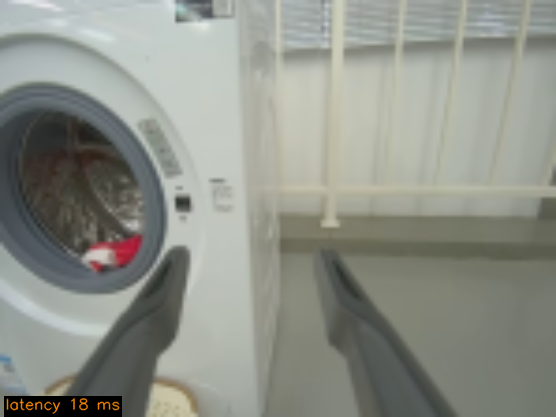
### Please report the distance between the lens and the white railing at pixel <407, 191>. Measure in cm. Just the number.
138.5

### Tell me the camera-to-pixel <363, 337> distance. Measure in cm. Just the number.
7.3

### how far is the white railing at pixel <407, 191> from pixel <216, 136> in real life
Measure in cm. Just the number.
116.3

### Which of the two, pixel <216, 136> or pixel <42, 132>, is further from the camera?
pixel <42, 132>

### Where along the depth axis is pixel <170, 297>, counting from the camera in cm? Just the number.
8.3

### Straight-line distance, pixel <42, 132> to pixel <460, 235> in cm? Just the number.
142.5

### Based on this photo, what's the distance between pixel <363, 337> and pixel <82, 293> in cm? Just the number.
59.3

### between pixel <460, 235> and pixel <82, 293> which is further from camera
pixel <460, 235>

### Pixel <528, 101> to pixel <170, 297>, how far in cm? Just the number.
162.6

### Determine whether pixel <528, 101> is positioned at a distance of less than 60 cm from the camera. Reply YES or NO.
NO

